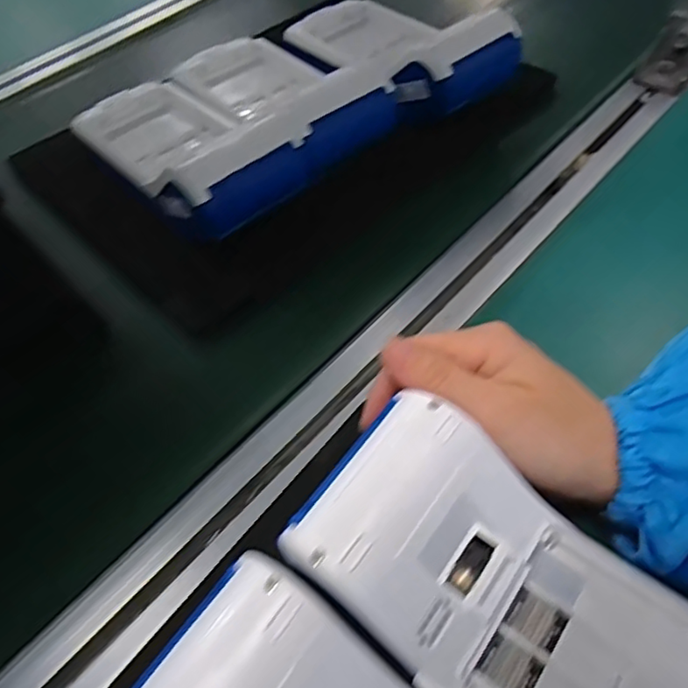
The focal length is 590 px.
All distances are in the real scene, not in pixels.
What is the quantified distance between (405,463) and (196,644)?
0.281 feet

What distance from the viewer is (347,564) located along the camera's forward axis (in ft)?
0.609

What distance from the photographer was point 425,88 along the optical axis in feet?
1.308

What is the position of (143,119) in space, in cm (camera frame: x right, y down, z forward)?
(-14.8, -16.6, 43.5)

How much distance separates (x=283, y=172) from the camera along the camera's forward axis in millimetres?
350

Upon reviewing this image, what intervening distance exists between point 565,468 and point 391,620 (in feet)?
0.283

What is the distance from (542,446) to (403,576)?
0.236ft

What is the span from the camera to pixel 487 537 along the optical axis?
214 mm

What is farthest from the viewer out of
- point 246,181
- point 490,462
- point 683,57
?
point 683,57

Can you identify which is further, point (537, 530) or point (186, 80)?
point (186, 80)

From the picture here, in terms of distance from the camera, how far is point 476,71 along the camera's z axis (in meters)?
0.400

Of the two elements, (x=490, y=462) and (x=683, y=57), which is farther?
(x=683, y=57)

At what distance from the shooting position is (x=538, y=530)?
21.8 centimetres

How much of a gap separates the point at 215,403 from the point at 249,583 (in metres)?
0.350

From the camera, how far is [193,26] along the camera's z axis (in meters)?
0.668

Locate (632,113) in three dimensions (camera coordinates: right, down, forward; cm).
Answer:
(22.8, -18.3, 46.6)

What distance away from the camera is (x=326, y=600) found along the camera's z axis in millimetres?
187

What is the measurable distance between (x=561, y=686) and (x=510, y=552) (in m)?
0.046

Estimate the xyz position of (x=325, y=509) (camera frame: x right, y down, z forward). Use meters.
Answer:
(-0.006, 0.056, 0.198)

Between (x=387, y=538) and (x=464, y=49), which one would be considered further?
(x=464, y=49)

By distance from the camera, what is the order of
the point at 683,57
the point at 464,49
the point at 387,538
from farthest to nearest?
1. the point at 683,57
2. the point at 464,49
3. the point at 387,538

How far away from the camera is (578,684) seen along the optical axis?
0.202 metres
